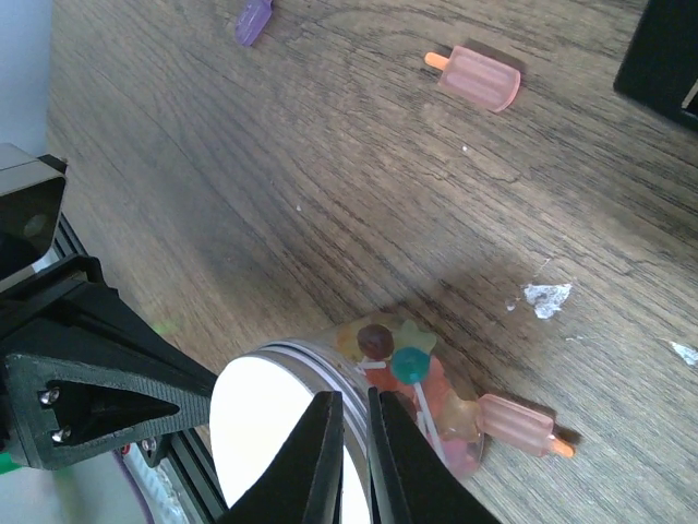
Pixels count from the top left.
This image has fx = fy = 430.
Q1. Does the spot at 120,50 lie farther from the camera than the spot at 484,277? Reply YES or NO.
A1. YES

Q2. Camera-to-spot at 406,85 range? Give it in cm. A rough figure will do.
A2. 17 centimetres

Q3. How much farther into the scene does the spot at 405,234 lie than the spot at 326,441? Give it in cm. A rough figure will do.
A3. 11 centimetres

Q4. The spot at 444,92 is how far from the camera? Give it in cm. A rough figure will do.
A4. 16 centimetres

